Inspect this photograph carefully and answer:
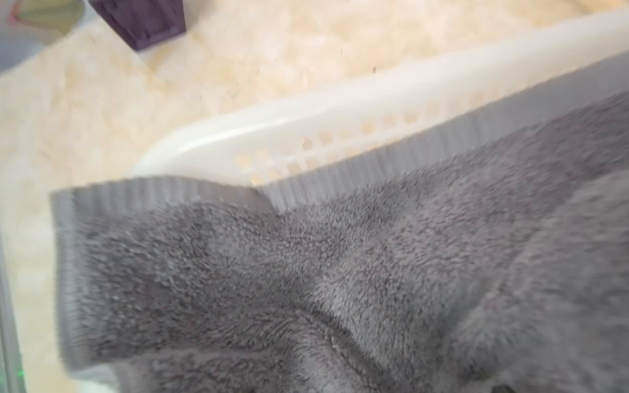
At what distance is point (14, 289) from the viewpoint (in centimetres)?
30.8

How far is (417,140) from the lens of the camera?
0.524 feet

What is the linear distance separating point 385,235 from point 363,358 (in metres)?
0.052

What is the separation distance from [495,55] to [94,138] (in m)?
0.340

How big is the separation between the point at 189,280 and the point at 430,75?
0.130m

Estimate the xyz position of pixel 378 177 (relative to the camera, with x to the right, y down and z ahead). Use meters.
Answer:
(0.033, -0.009, 0.170)

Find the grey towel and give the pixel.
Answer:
(478,266)

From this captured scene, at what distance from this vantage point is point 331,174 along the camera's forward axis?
175mm

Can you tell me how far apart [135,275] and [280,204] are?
69 millimetres

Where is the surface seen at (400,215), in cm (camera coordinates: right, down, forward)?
(4.2, 0.9, 16.3)

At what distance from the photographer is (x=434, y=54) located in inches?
10.98

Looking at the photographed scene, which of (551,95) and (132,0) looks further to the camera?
(132,0)

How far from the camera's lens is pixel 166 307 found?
144mm

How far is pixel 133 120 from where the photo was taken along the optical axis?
34.5 centimetres

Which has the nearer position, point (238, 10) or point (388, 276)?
point (388, 276)

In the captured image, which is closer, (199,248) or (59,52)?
(199,248)

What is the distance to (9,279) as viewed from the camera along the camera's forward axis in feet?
1.030

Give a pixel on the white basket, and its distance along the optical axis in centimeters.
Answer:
(316,130), 16.3 centimeters

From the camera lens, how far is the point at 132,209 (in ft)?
0.515
